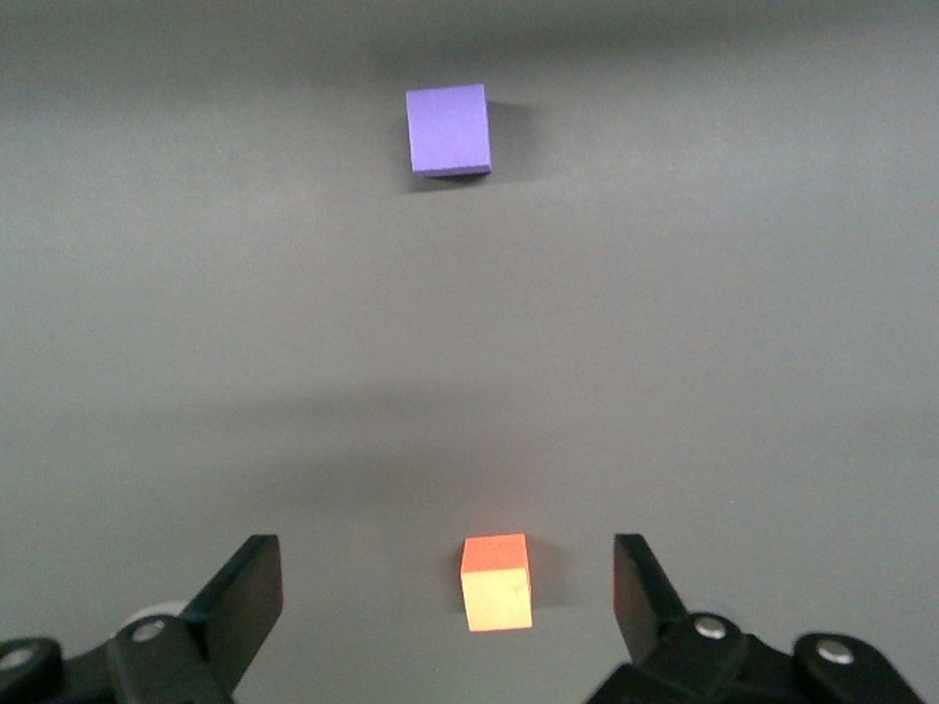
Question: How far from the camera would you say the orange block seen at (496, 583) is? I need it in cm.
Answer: approximately 52.6 cm

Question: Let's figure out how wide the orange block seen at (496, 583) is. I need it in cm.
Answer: approximately 6.4 cm

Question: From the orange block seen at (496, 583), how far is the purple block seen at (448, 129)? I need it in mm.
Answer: approximately 400 mm

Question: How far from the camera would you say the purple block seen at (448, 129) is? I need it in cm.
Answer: approximately 44.7 cm

